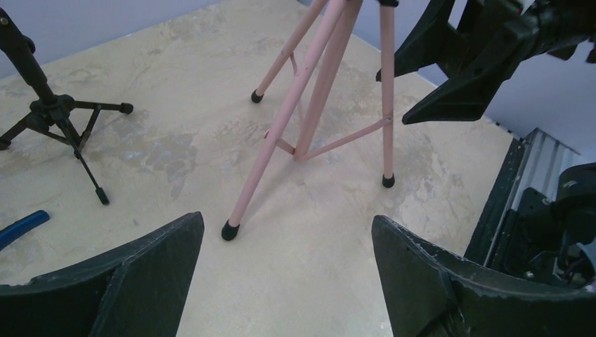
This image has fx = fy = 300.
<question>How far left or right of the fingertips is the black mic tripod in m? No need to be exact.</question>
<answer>left 0.27</answer>
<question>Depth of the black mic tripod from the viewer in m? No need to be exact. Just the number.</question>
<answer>0.34</answer>
